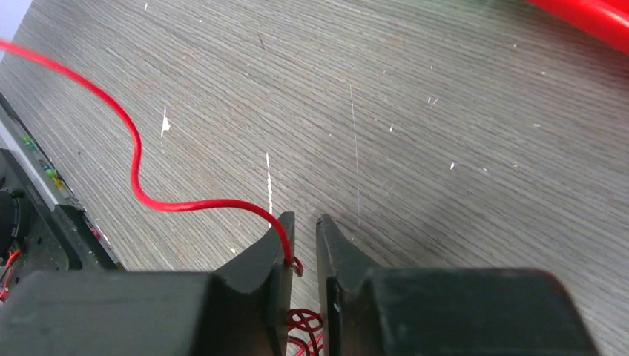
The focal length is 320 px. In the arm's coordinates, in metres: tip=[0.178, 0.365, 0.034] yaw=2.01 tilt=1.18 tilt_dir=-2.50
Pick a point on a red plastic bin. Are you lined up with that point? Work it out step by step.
Red plastic bin: at (599, 16)
Where the gripper would land if lowered vertically: (323, 226)
Error right in the image ≈ 0.116 m
Error up in the image ≈ 0.058 m
Image right, in the arm's axes = (cos(yaw), sin(yaw)) = (cos(2.01), sin(2.01)) = (-0.425, 0.905)
Image up, in the arm's axes = (-sin(yaw), cos(yaw)) = (-0.905, -0.425)
Move = error right · image right + error up · image up = 0.116 · (-0.425, 0.905) + 0.058 · (-0.905, -0.425) = (-0.102, 0.080) m
Goal = tip + move = (0.178, 0.365) + (-0.102, 0.080) = (0.076, 0.445) m
Length of the move = √((-0.102)² + 0.080²) = 0.130 m
Lined up (within 0.02 m)? 0.130 ≥ 0.02, so no
